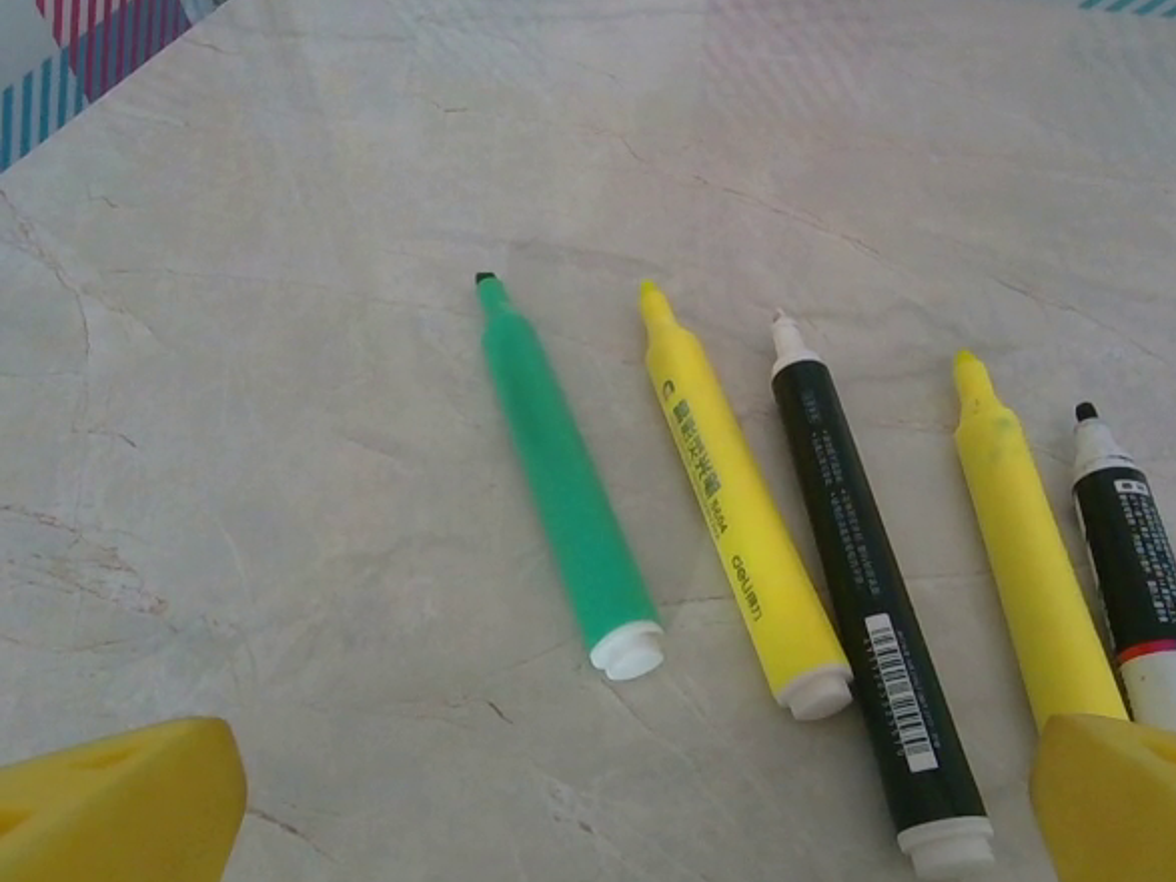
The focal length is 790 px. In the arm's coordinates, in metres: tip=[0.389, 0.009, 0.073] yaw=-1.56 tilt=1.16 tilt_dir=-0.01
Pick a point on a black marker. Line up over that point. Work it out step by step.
Black marker: pixel (880, 604)
Going straight down, the gripper lands at: (623, 878)
Error right in the picture ≈ 0.049 m
Error up in the picture ≈ 0.044 m
Picture right, in the arm's axes = (cos(yaw), sin(yaw)) = (cos(-1.56), sin(-1.56)) = (0.011, -1.000)
Picture up, in the arm's axes = (-sin(yaw), cos(yaw)) = (1.000, 0.011)
Move = error right × picture right + error up × picture up = 0.049 × (0.011, -1.000) + 0.044 × (1.000, 0.011) = (0.045, -0.049) m
Target = tip + move = (0.389, 0.009) + (0.045, -0.049) = (0.434, -0.040) m
Distance to move = √(0.045² + (-0.049)²) = 0.067 m
Already lined up (within 0.02 m)? 0.067 ≥ 0.02, so no
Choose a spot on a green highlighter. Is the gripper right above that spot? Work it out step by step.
Green highlighter: pixel (567, 484)
Going straight down, the gripper lands at: (623, 878)
Error right in the picture ≈ -0.012 m
Error up in the picture ≈ 0.073 m
Picture right, in the arm's axes = (cos(yaw), sin(yaw)) = (cos(-1.56), sin(-1.56)) = (0.011, -1.000)
Picture up, in the arm's axes = (-sin(yaw), cos(yaw)) = (1.000, 0.011)
Move = error right × picture right + error up × picture up = -0.012 × (0.011, -1.000) + 0.073 × (1.000, 0.011) = (0.073, 0.013) m
Target = tip + move = (0.389, 0.009) + (0.073, 0.013) = (0.462, 0.022) m
Distance to move = √(0.073² + 0.013²) = 0.074 m
Lined up (within 0.02 m)? 0.074 ≥ 0.02, so no
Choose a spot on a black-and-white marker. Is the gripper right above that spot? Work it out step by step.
Black-and-white marker: pixel (1132, 564)
Going straight down, the gripper lands at: (623, 878)
Error right in the picture ≈ 0.104 m
Error up in the picture ≈ 0.054 m
Picture right, in the arm's axes = (cos(yaw), sin(yaw)) = (cos(-1.56), sin(-1.56)) = (0.011, -1.000)
Picture up, in the arm's axes = (-sin(yaw), cos(yaw)) = (1.000, 0.011)
Move = error right × picture right + error up × picture up = 0.104 × (0.011, -1.000) + 0.054 × (1.000, 0.011) = (0.055, -0.103) m
Target = tip + move = (0.389, 0.009) + (0.055, -0.103) = (0.444, -0.094) m
Distance to move = √(0.055² + (-0.103)²) = 0.117 m
Lined up (within 0.02 m)? 0.117 ≥ 0.02, so no
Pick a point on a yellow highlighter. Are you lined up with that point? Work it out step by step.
Yellow highlighter: pixel (734, 504)
Going straight down, the gripper lands at: (623, 878)
Error right in the picture ≈ 0.023 m
Error up in the picture ≈ 0.068 m
Picture right, in the arm's axes = (cos(yaw), sin(yaw)) = (cos(-1.56), sin(-1.56)) = (0.011, -1.000)
Picture up, in the arm's axes = (-sin(yaw), cos(yaw)) = (1.000, 0.011)
Move = error right × picture right + error up × picture up = 0.023 × (0.011, -1.000) + 0.068 × (1.000, 0.011) = (0.068, -0.022) m
Target = tip + move = (0.389, 0.009) + (0.068, -0.022) = (0.457, -0.013) m
Distance to move = √(0.068² + (-0.022)²) = 0.071 m
Lined up (within 0.02 m)? 0.071 ≥ 0.02, so no
